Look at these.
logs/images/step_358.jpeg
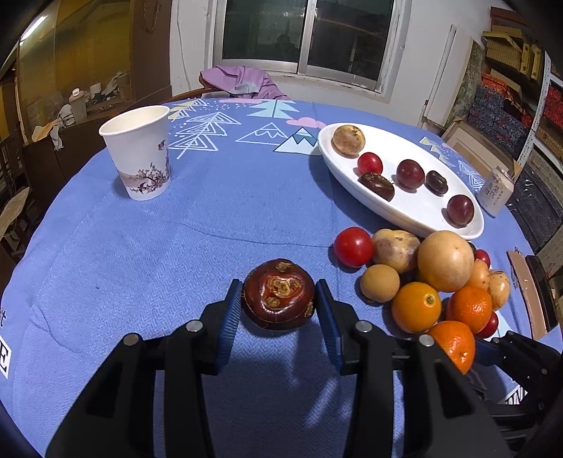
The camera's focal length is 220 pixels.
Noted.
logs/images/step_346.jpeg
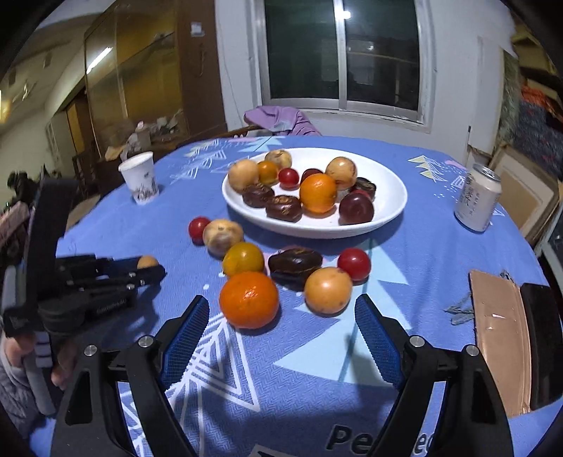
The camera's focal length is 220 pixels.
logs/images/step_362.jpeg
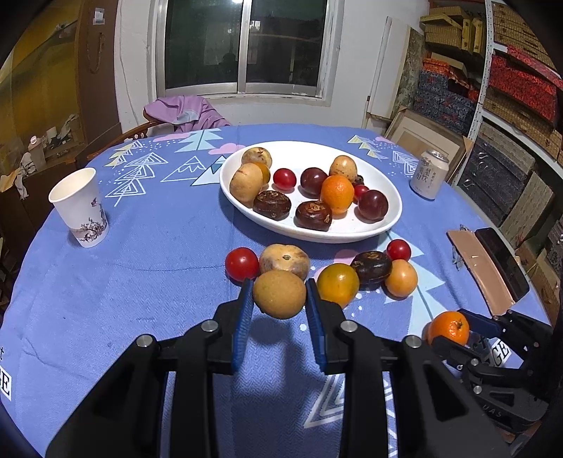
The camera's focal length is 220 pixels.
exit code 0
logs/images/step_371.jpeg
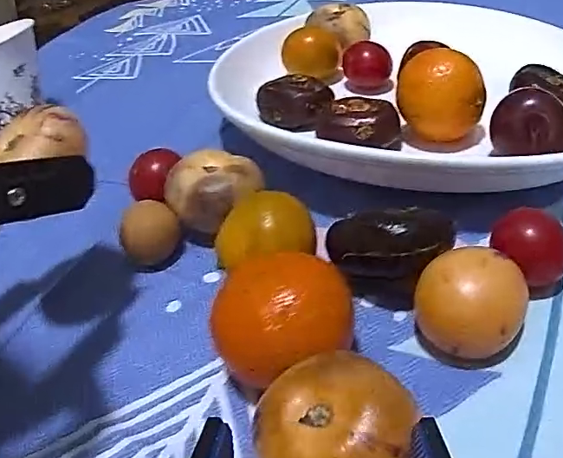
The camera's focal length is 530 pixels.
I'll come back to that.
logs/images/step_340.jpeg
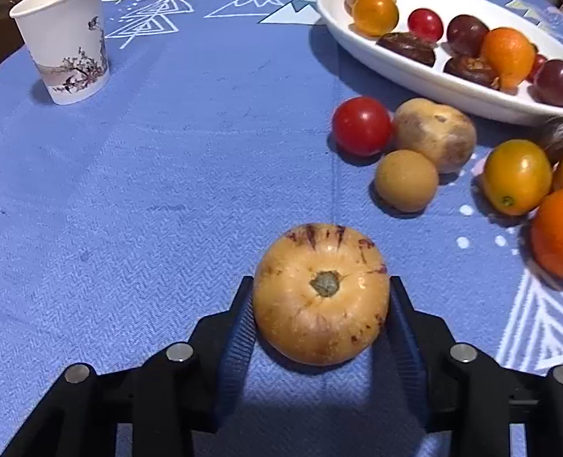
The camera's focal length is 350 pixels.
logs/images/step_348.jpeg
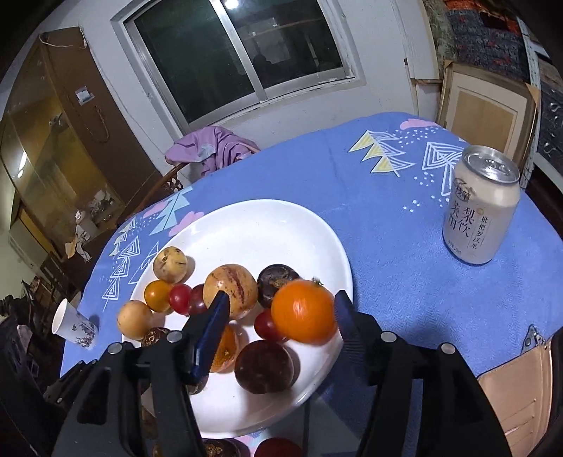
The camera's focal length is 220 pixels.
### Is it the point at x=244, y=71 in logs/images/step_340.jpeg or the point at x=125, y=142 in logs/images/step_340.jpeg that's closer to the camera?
The point at x=125, y=142 in logs/images/step_340.jpeg

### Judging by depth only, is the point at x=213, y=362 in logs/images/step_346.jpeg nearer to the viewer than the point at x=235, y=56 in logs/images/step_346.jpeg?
Yes

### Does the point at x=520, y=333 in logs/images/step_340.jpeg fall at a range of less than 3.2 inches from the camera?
No

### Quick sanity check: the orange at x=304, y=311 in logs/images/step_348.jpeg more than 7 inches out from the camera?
No

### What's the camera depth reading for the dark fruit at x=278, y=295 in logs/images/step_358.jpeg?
4.2 inches

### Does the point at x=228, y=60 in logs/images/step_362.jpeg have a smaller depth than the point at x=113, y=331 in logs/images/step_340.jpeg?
No

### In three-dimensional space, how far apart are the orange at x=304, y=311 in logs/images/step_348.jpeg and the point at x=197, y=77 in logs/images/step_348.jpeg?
56.2 inches

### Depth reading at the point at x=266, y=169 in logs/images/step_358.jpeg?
9.7 inches

